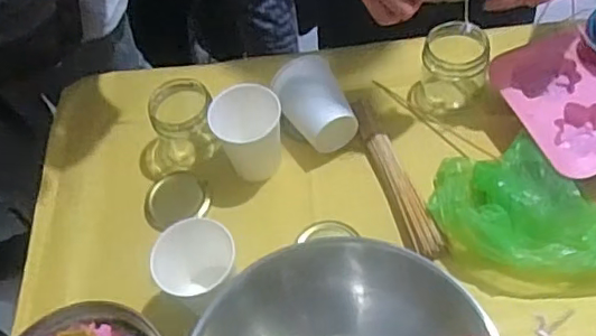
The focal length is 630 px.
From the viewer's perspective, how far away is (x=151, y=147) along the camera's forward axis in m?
0.725

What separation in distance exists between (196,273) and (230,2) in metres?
0.691

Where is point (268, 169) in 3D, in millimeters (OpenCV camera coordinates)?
(-32, 2, 680)

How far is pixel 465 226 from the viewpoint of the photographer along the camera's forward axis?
57.8 cm

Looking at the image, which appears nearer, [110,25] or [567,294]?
[567,294]

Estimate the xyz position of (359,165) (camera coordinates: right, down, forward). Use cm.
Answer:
(6.6, -0.3, 68.3)

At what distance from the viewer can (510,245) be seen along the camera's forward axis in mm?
577

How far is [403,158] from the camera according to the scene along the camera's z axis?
2.237ft

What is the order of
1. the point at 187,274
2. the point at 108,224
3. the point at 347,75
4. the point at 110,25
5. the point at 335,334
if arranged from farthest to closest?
1. the point at 110,25
2. the point at 347,75
3. the point at 108,224
4. the point at 187,274
5. the point at 335,334

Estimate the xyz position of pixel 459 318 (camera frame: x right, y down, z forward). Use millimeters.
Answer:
(128, 119, 502)

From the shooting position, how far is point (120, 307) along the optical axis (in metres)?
0.557

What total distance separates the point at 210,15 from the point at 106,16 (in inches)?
11.64

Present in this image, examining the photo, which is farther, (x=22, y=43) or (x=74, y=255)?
(x=22, y=43)

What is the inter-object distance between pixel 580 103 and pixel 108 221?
51.1 centimetres

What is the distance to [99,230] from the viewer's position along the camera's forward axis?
0.687m

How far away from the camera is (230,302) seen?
0.531 m

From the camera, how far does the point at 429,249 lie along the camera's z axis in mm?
604

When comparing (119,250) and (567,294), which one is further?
(119,250)

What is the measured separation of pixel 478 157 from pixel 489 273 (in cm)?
12.2

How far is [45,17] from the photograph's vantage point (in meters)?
0.770

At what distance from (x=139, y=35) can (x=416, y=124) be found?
2.227 feet

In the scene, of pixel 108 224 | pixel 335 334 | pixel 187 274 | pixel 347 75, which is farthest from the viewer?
pixel 347 75

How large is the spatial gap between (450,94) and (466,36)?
91 mm
